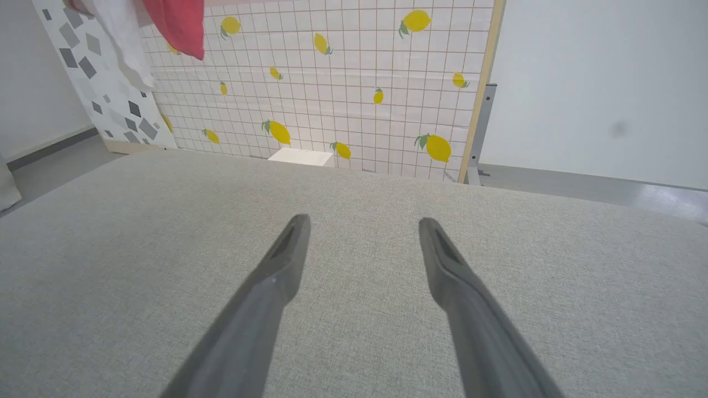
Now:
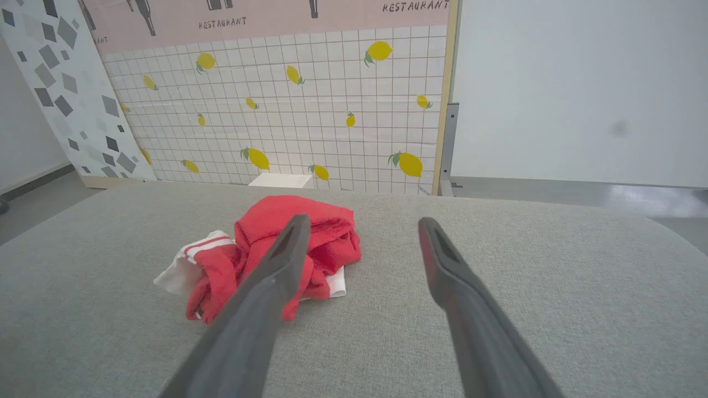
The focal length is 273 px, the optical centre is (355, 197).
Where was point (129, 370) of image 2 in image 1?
[142, 353]
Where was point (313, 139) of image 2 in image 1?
[337, 114]
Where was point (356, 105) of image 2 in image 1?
[386, 80]
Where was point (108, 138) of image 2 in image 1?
[131, 103]
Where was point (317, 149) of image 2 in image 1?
[340, 126]
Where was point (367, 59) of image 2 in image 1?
[402, 30]
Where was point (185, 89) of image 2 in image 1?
[207, 55]
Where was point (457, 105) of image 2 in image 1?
[494, 86]
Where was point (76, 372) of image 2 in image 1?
[88, 350]
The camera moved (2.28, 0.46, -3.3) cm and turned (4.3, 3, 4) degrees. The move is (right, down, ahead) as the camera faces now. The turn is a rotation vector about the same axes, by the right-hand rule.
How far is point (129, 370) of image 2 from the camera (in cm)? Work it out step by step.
Same point in image 1: (142, 353)
Lens distortion: too large to triangulate
Depth: about 23.1 cm
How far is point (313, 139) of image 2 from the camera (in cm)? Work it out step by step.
Same point in image 1: (337, 114)
Lens distortion: small
With the camera's turn undone = (337, 114) rotated by (-4.3, -3, -4) degrees = (318, 137)
Shift in x = 318 - 313 = 5 px, too small to triangulate
Depth: about 98.6 cm
